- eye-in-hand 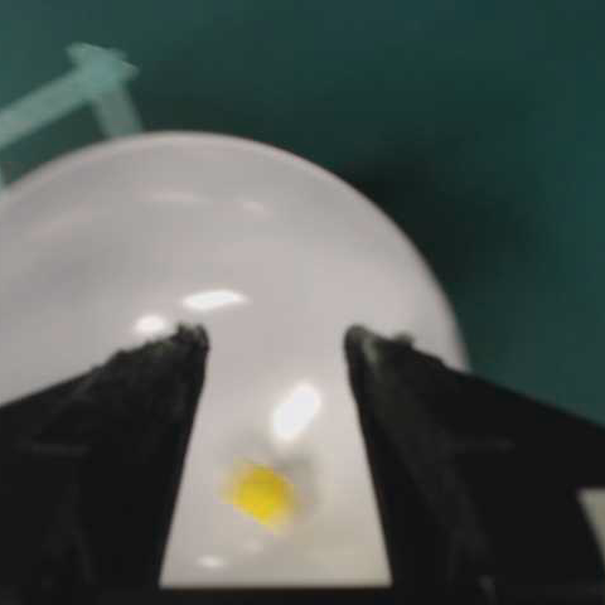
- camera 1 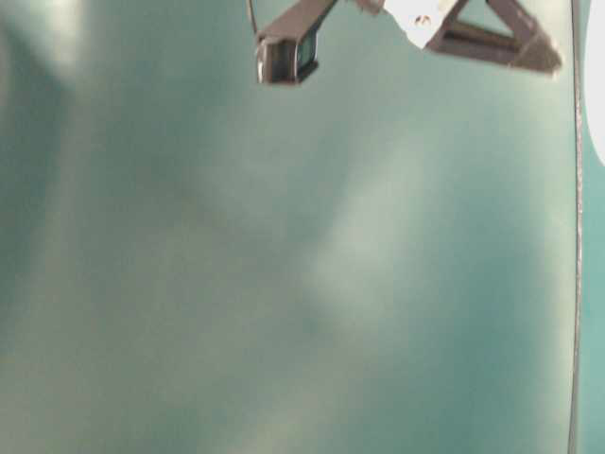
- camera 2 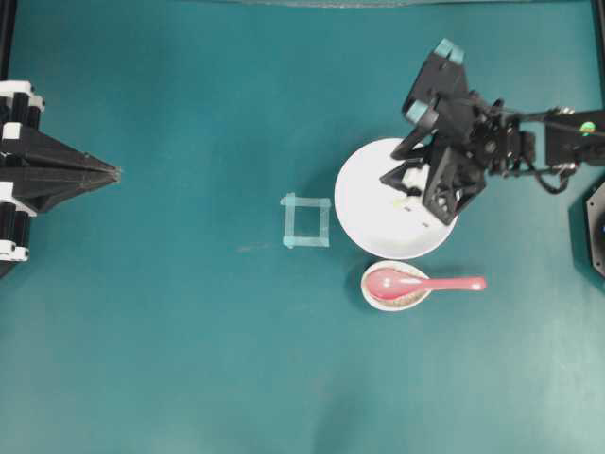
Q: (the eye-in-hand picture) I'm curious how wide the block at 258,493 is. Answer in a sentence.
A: That'd be about 2.4 centimetres.
